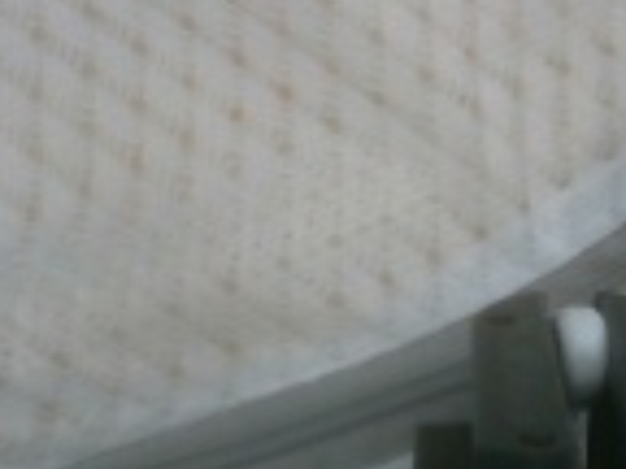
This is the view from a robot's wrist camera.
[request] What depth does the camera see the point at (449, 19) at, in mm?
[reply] 135 millimetres
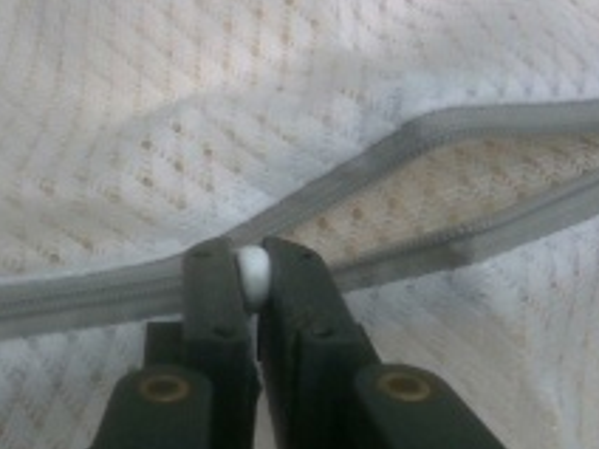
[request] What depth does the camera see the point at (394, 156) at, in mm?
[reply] 134 millimetres
